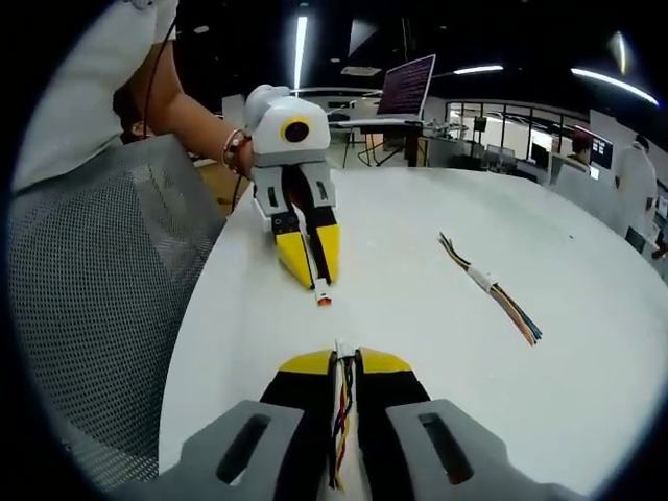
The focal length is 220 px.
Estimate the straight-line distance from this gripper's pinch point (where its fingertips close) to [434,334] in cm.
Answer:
5.3

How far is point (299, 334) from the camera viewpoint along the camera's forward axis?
0.139 metres

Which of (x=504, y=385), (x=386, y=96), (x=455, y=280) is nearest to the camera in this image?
(x=504, y=385)

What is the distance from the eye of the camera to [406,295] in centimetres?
16.8

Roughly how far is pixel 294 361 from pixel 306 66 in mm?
5685

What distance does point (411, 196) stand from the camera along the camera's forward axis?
378 mm

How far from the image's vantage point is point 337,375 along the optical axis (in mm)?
108

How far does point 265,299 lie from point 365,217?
182 millimetres

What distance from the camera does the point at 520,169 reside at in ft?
9.523

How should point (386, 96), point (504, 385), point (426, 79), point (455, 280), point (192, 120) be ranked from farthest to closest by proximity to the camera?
point (386, 96), point (426, 79), point (192, 120), point (455, 280), point (504, 385)

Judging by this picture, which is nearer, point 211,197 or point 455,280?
point 455,280

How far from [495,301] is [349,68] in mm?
5648

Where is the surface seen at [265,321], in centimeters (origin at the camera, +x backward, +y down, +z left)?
(-14.8, 5.0, 5.5)

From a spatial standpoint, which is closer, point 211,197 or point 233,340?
point 233,340

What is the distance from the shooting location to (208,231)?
26.3 centimetres

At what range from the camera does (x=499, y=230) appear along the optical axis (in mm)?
267

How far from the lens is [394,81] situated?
24.98 inches

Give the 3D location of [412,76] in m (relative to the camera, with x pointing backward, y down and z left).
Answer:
(-0.523, -0.578, -0.234)

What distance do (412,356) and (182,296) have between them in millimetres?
215

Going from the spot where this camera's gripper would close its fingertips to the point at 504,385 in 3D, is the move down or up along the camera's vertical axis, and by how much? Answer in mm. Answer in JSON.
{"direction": "down", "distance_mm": 27}

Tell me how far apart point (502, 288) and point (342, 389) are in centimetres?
16.7

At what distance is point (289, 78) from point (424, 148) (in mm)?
3532

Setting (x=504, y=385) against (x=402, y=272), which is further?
(x=402, y=272)

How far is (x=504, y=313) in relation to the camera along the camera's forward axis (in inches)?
5.49

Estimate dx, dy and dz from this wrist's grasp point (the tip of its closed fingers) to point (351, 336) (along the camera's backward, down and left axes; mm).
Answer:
(-10, 0, 5)

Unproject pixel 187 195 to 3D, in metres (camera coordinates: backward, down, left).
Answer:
(-0.233, -0.076, 0.204)

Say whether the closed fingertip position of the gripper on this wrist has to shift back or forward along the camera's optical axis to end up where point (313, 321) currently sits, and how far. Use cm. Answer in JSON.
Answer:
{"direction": "forward", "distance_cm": 2.1}
